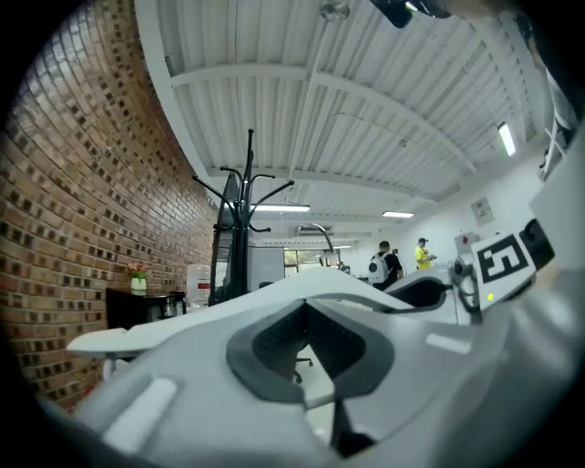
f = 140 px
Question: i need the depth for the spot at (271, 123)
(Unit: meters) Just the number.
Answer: 1.36

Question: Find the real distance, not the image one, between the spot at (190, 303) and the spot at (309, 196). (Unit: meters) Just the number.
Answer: 2.69

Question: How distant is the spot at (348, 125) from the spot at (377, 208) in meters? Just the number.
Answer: 2.82

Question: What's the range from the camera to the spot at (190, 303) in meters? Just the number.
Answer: 1.02

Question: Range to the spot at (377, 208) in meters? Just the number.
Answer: 3.59

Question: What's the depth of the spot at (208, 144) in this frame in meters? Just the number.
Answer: 1.48

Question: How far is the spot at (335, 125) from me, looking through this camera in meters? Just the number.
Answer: 1.41

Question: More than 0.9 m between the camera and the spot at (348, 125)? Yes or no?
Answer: yes

